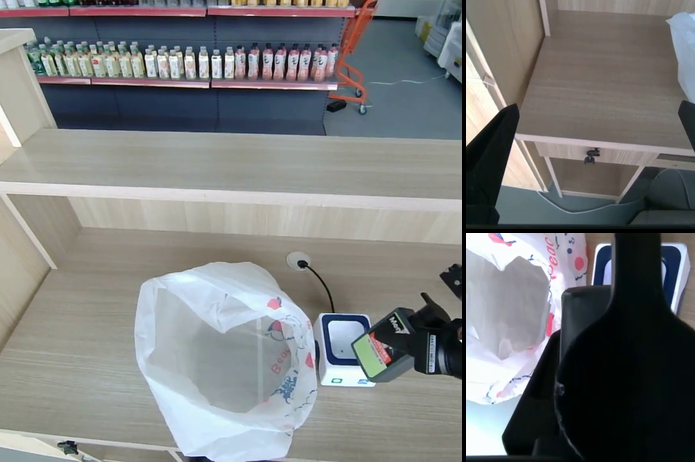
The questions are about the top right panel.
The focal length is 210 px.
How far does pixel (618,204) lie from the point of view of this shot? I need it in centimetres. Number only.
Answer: 101.7
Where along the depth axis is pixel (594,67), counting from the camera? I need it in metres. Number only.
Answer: 0.544
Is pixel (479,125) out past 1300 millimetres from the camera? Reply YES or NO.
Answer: NO.
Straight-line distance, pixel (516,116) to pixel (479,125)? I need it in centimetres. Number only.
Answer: 43.7
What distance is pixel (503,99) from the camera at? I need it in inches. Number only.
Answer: 17.2
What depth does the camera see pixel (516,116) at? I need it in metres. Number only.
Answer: 0.130
